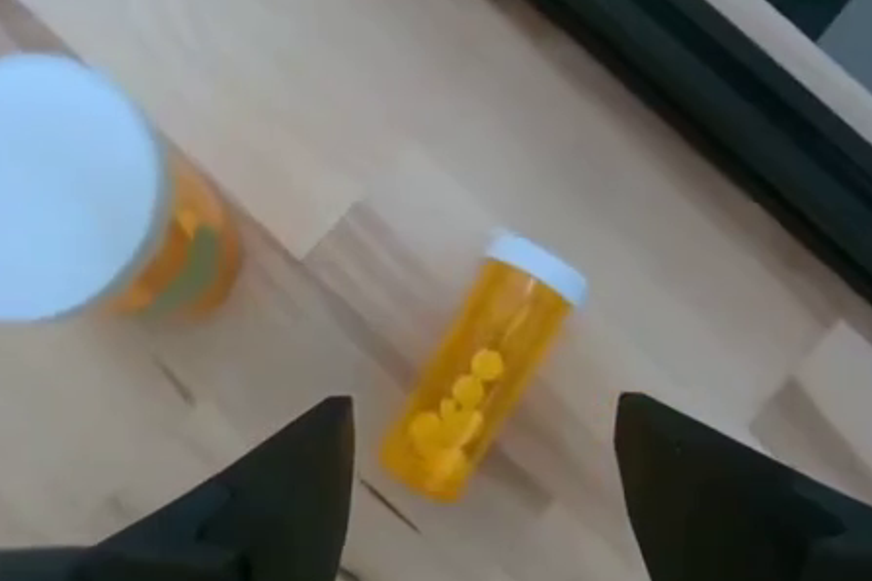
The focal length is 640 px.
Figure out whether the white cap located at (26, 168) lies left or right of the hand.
My answer: left.

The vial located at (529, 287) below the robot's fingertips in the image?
No.

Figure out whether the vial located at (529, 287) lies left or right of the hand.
My answer: right.

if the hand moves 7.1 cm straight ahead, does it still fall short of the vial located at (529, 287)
no

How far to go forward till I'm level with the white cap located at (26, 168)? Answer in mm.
That'd be 12 mm.

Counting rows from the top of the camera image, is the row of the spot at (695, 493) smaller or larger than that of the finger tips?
The row number is larger for the spot at (695, 493).

